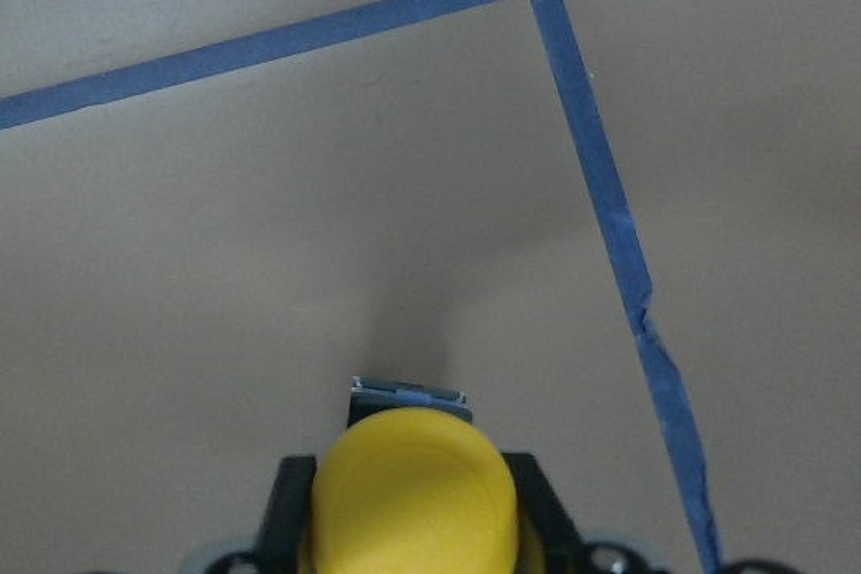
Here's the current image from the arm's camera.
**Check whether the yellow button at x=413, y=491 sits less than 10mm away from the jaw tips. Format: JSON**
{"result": false}

